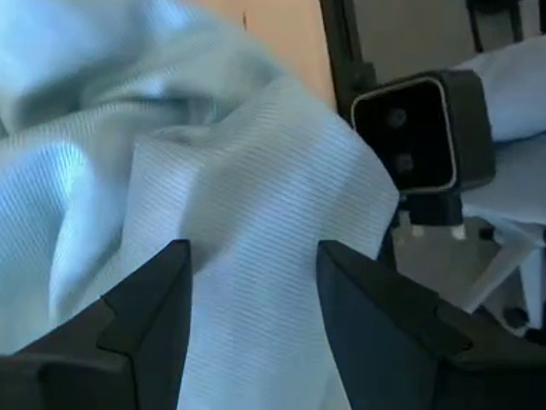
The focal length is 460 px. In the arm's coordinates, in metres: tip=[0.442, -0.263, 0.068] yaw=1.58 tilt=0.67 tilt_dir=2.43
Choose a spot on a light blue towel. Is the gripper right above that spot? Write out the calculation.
Light blue towel: at (245, 209)
Spot straight below the gripper: (237, 258)
Error right in the picture ~ 0.001 m
Error up in the picture ~ 0.013 m
Picture right, in the arm's axes = (cos(yaw), sin(yaw)) = (cos(1.58), sin(1.58)) = (-0.009, 1.000)
Picture up, in the arm's axes = (-sin(yaw), cos(yaw)) = (-1.000, -0.009)
Move = error right * picture right + error up * picture up = 0.001 * (-0.009, 1.000) + 0.013 * (-1.000, -0.009) = (-0.013, 0.001) m
Goal = tip + move = (0.442, -0.263) + (-0.013, 0.001) = (0.429, -0.262) m
Length of the move = sqrt((-0.013)**2 + 0.001**2) = 0.013 m
Lined up (within 0.02 m)? 0.013 < 0.02, so yes
